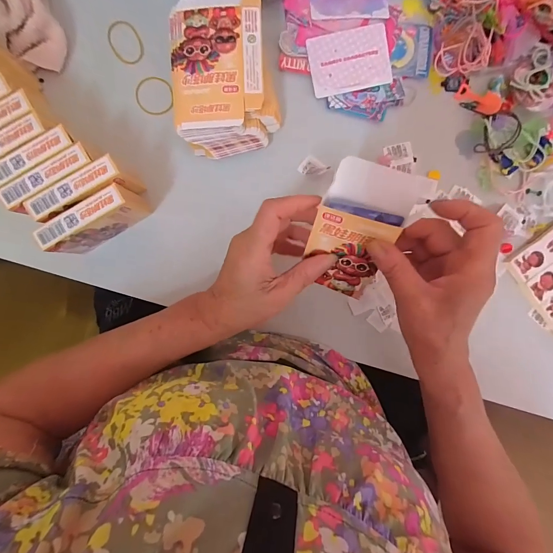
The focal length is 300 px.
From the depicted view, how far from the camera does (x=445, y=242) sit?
0.235 m

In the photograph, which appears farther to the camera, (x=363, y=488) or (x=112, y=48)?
(x=112, y=48)

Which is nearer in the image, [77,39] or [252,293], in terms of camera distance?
[252,293]

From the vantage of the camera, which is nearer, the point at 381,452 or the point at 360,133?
the point at 381,452

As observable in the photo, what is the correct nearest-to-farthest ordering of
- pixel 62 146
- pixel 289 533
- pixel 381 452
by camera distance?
pixel 289 533 → pixel 381 452 → pixel 62 146

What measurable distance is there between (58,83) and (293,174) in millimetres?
277

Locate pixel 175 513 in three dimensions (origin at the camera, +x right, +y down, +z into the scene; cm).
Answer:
(-5.0, 11.6, 15.0)

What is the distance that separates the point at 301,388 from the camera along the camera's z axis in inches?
10.69

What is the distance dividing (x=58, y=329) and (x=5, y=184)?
519 mm

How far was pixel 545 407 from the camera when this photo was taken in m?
0.364

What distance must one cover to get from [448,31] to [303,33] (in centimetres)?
15.7

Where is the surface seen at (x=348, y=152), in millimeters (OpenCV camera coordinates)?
(80, -139, 341)

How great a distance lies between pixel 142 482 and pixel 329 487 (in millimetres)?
113

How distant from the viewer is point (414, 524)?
0.193 meters

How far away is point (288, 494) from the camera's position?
180mm

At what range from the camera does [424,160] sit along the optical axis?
34.4 centimetres

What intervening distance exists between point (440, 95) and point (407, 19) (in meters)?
0.093

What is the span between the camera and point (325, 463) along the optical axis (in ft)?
0.695

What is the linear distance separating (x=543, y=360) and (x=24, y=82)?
637mm

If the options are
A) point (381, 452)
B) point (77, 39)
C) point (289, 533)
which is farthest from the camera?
point (77, 39)

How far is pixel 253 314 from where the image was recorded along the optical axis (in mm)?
260

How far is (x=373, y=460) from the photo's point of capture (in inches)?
8.72

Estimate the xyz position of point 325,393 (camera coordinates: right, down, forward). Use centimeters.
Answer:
(4.4, 10.4, 27.1)
